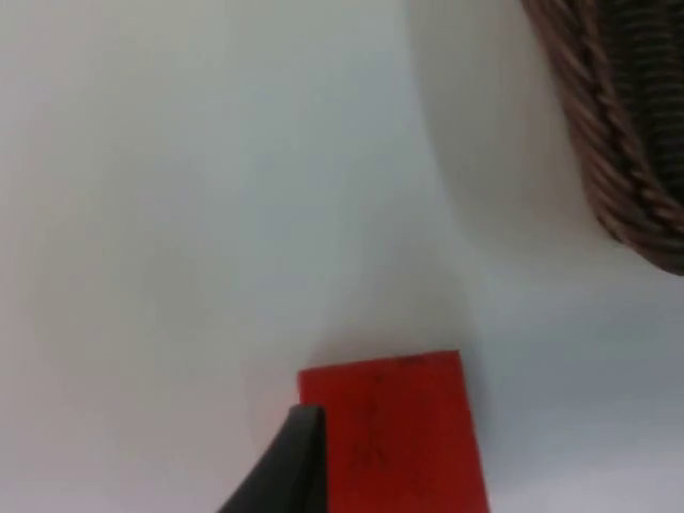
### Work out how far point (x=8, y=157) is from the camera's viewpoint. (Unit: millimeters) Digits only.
251

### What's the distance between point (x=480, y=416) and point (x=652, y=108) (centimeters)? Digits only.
13.7

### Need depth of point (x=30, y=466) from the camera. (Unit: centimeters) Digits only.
22.4

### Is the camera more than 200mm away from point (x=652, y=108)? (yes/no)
Yes

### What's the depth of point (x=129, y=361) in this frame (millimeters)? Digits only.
235

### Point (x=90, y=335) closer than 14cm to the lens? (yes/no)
No

